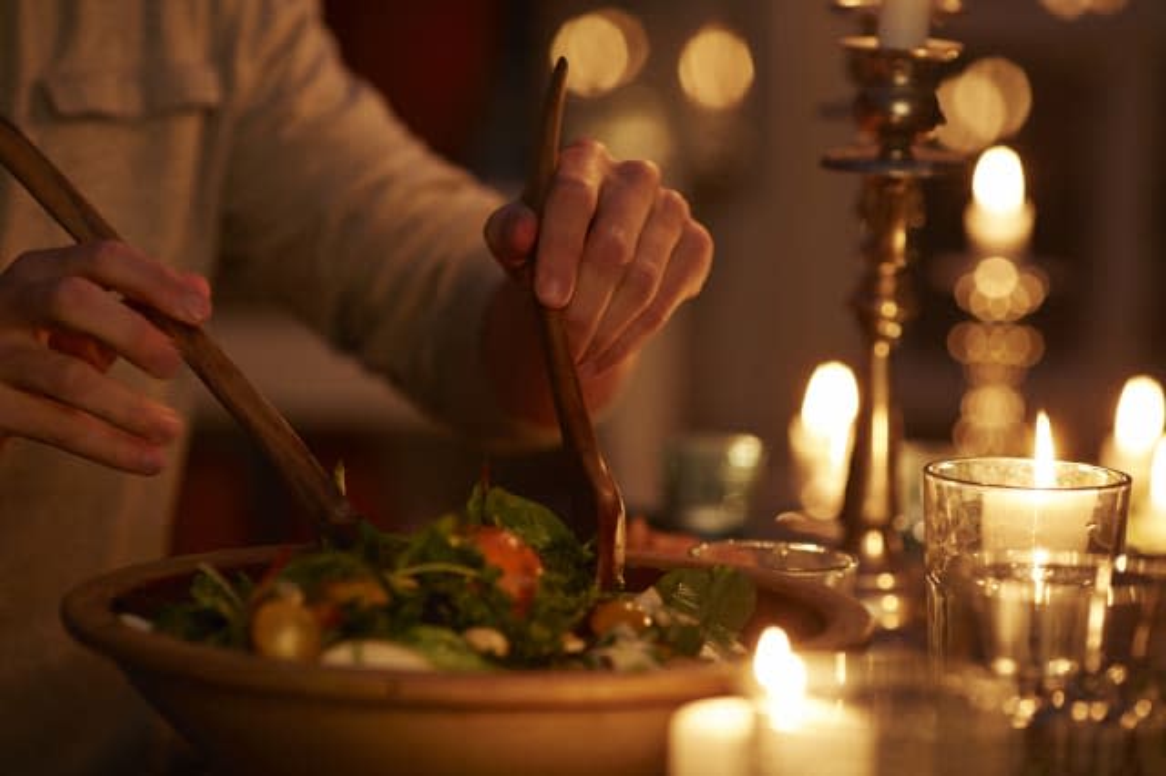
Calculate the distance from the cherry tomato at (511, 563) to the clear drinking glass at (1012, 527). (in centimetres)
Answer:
Straight line: 23.5 centimetres.
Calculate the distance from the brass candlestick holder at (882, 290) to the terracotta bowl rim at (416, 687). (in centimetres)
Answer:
Straight line: 56.9 centimetres.
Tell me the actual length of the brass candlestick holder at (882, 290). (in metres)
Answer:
That's around 0.321 metres.
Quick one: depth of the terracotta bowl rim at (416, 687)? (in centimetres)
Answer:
Its depth is about 101.0 centimetres.
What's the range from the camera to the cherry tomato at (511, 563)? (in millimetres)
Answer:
1127 millimetres or so.
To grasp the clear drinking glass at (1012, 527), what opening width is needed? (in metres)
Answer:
Somewhere near 0.086 metres.
